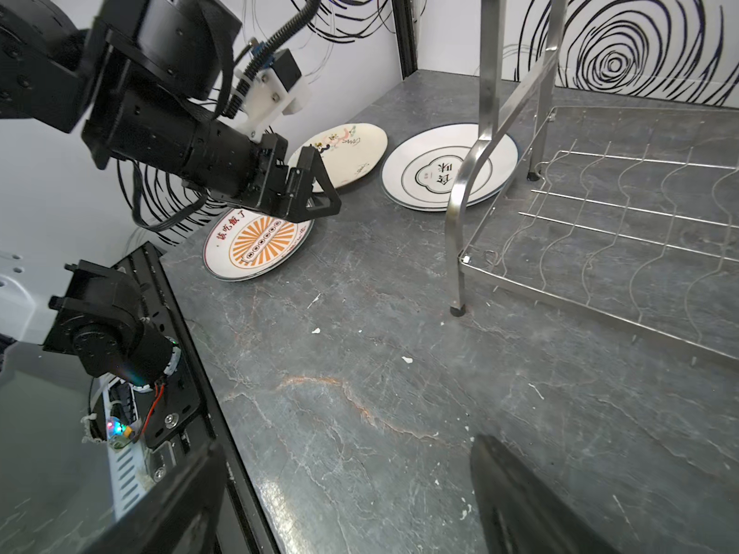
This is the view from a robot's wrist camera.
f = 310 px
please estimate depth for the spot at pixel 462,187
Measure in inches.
10.0
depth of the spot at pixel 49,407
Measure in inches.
15.6
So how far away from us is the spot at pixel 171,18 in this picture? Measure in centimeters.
18.4
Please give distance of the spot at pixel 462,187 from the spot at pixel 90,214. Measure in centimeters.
64.0
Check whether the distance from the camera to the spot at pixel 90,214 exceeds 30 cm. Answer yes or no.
Yes.
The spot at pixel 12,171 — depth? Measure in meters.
0.435
